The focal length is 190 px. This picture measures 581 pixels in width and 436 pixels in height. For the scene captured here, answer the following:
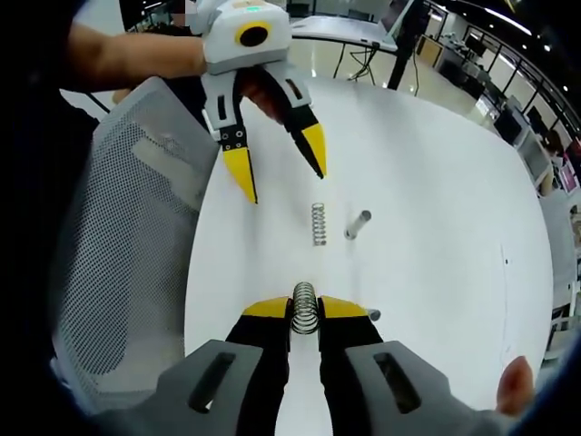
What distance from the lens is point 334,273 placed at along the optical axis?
0.214 m

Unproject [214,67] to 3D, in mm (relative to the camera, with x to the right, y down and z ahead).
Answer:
(-71, -125, 117)

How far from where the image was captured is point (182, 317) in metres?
0.232

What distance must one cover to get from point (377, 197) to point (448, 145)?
0.290 meters

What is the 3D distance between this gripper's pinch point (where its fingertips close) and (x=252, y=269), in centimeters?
10.4

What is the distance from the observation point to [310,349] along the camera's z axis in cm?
17.6

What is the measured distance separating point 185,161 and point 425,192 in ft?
1.279

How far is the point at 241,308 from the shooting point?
0.193 metres

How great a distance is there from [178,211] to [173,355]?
218mm

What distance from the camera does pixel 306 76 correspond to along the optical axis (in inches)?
16.06

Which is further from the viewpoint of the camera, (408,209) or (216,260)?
(408,209)

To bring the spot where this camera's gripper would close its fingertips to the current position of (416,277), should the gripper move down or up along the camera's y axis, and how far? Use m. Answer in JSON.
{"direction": "down", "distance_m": 0.021}

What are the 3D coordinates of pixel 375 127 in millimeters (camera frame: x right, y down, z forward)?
(151, -171, 328)

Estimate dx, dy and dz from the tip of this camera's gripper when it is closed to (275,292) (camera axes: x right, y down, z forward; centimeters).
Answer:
(-2.9, 2.6, 7.8)

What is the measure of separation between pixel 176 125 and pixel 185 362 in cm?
29.2

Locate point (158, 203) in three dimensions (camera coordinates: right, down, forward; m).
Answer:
(-0.189, -0.015, 0.212)

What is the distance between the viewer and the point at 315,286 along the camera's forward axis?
0.680ft

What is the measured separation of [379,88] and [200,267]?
566 mm

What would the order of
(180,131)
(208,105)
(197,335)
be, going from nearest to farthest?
(208,105)
(197,335)
(180,131)

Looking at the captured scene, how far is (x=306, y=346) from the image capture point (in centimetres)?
17.7

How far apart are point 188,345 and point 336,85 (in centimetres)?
57.8

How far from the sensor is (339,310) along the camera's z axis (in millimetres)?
88

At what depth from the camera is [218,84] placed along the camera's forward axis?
13.1cm

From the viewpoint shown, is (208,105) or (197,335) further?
(197,335)

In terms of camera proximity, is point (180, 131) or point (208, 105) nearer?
point (208, 105)

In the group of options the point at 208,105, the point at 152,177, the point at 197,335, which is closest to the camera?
the point at 208,105

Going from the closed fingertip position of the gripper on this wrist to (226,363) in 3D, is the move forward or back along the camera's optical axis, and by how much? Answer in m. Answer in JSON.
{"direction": "back", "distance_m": 0.076}
